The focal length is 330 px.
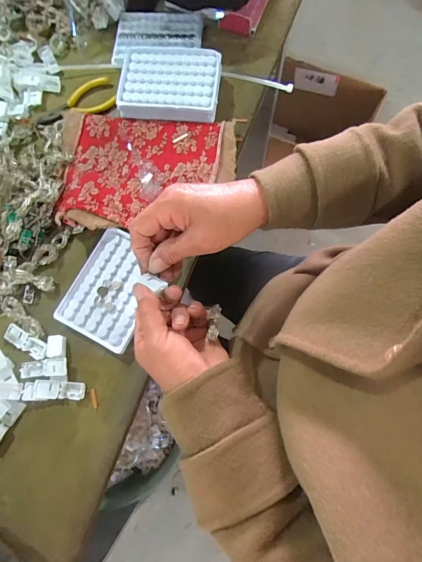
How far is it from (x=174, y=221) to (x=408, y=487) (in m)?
0.233

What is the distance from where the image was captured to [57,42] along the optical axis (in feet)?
1.613

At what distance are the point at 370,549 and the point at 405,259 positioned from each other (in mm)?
152

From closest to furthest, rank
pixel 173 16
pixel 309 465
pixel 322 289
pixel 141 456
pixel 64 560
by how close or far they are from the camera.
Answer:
pixel 309 465
pixel 322 289
pixel 64 560
pixel 173 16
pixel 141 456

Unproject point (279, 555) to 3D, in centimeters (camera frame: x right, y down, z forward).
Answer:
(4.7, 18.8, 22.5)

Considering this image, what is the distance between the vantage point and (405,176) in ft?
0.929

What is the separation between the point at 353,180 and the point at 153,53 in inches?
13.54

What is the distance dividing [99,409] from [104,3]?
56.0cm

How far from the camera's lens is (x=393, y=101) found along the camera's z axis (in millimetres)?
1289

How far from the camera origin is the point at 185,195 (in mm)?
273

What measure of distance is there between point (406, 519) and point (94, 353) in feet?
1.084

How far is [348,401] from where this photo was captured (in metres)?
0.218

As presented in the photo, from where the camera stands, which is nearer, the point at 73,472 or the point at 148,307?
the point at 148,307

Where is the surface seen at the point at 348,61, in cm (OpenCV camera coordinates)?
(54.2, -86.5, 129.6)

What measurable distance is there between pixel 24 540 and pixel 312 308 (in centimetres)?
38.0

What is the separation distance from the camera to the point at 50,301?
40.3 centimetres

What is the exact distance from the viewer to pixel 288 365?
26.4 cm

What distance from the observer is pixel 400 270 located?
0.659 feet

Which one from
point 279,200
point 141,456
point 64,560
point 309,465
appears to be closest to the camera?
point 309,465

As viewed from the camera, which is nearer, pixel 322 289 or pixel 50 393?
pixel 322 289

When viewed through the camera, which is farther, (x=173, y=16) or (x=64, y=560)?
(x=173, y=16)

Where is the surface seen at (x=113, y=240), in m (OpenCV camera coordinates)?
(-0.121, -0.050, 0.406)

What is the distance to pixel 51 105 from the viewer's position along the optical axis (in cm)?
47.8
